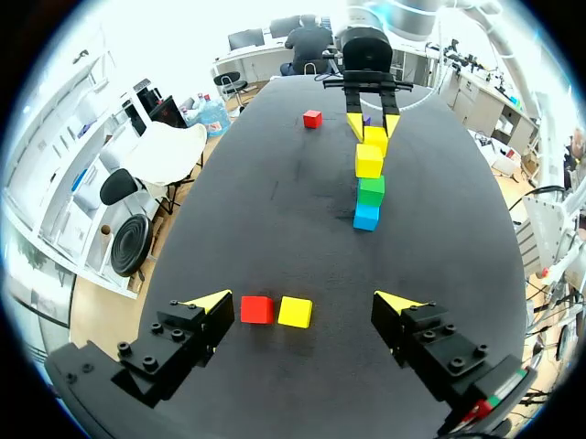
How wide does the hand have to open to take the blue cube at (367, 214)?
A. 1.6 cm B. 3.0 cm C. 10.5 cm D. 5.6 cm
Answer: B
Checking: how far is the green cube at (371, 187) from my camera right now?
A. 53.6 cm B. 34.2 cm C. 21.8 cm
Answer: C
